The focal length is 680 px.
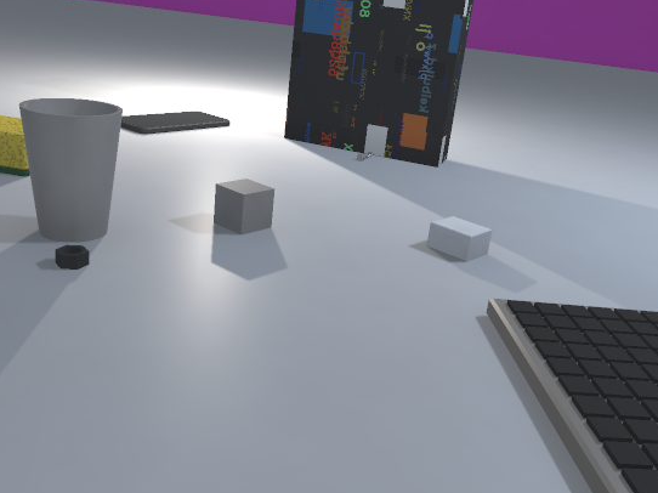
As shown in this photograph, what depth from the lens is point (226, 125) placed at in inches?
38.48

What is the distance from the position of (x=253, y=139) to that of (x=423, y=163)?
0.233 metres

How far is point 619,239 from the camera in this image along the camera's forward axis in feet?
2.201

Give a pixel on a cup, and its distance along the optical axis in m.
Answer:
[72, 164], 0.484 m

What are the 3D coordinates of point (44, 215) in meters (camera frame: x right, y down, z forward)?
(-0.210, -0.023, 0.504)

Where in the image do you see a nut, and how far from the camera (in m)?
(72, 256), 0.463 m

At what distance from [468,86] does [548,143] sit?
30.60 inches

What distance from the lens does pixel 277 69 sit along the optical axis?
173.2 centimetres

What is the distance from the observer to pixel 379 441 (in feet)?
1.060

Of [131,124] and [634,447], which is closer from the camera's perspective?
[634,447]

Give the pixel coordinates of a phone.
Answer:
[171,122]

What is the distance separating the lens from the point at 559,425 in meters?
0.340

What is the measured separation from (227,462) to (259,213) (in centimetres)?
30.1

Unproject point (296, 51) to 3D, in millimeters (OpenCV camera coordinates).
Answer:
(-43, -262, 903)

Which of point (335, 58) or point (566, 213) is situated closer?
point (566, 213)

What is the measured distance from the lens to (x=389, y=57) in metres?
0.862

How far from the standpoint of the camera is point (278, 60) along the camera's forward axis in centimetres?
197.0

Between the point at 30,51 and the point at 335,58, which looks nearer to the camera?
the point at 335,58

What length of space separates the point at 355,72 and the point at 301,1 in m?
0.115

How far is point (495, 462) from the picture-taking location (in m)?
0.318
